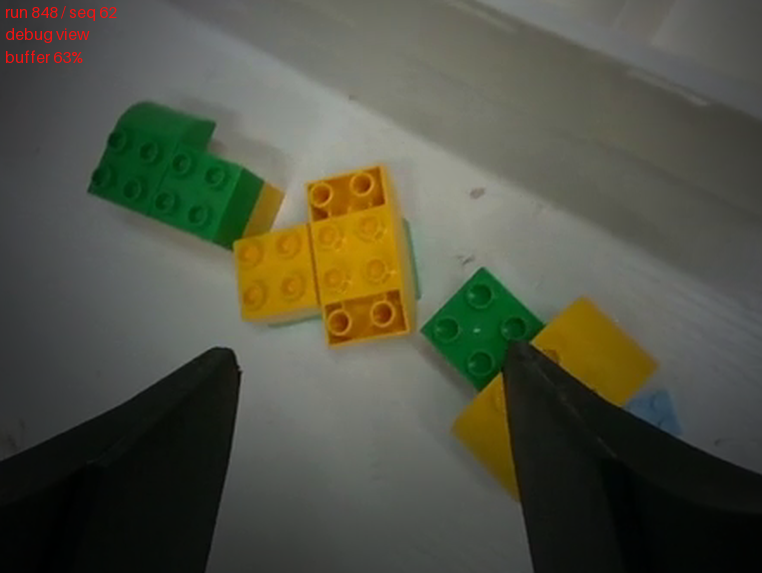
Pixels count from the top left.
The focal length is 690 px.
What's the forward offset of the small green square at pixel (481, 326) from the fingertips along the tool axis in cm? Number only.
5.1
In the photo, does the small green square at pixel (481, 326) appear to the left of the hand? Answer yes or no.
No.
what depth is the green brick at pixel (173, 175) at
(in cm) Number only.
26.2
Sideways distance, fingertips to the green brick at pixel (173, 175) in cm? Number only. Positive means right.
-7.9
